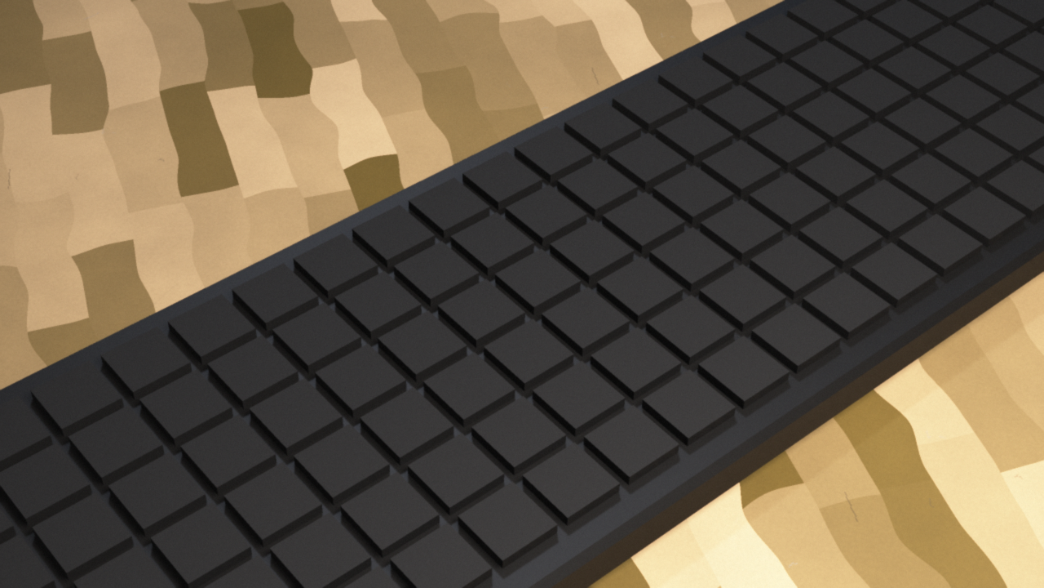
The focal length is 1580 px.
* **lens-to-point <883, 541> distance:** 0.375 m
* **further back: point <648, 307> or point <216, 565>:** point <648, 307>
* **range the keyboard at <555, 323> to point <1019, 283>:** 0.133 m
